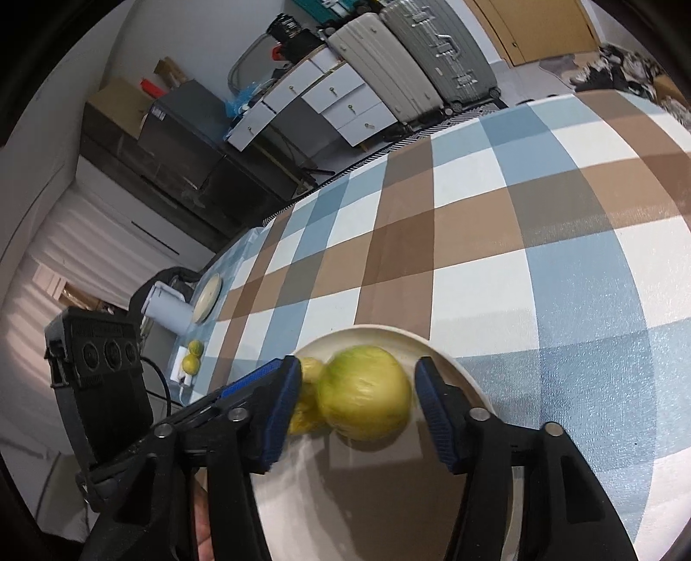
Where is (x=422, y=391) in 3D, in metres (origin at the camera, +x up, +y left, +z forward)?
(-0.037, -0.026, 0.099)

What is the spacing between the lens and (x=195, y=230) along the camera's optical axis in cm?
260.6

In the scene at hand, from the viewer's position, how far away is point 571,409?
0.082 m

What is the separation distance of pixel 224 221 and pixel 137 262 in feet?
5.053

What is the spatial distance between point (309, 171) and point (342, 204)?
82.91 inches

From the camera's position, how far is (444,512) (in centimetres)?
9.1

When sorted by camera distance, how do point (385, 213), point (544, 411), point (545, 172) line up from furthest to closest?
point (385, 213) > point (545, 172) > point (544, 411)

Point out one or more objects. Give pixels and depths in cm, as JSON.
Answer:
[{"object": "small plate", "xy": [207, 294], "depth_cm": 85.4}, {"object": "smoother yellow-green fruit", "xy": [365, 399], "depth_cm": 10.1}, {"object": "white cup", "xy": [171, 309], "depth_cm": 91.5}]

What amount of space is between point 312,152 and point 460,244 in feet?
7.577

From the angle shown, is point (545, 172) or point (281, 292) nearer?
point (545, 172)

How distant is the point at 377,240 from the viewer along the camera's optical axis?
23.3 centimetres

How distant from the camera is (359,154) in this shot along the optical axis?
1.728 metres

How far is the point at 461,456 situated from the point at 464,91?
5.572 ft

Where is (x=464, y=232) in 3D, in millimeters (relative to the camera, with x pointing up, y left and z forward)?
(46, -75, 174)

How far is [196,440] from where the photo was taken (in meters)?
0.062

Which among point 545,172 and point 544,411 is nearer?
point 544,411

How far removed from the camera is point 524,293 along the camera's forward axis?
12.5cm

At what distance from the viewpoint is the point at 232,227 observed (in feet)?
8.126
